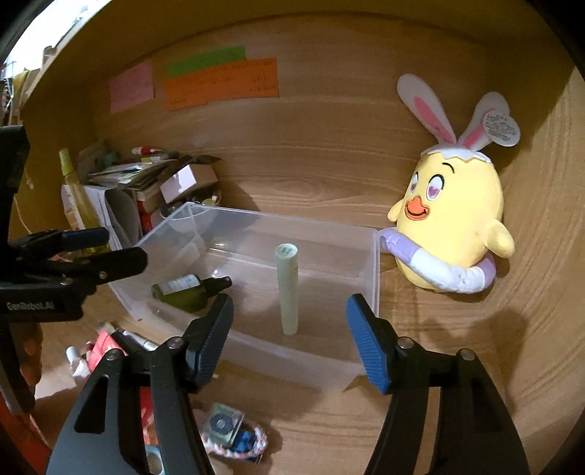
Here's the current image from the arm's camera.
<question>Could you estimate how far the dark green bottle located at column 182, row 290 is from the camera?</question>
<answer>Depth: 8.3 inches.</answer>
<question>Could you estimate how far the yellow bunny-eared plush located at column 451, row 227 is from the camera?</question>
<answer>Depth: 7.1 inches.</answer>
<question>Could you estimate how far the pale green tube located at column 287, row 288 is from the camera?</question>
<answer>Depth: 6.5 inches.</answer>
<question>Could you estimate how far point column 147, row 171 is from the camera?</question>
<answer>Depth: 11.4 inches.</answer>
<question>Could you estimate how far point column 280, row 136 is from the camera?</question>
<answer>Depth: 12.5 inches.</answer>
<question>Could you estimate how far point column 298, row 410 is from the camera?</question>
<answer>Depth: 6.1 inches.</answer>
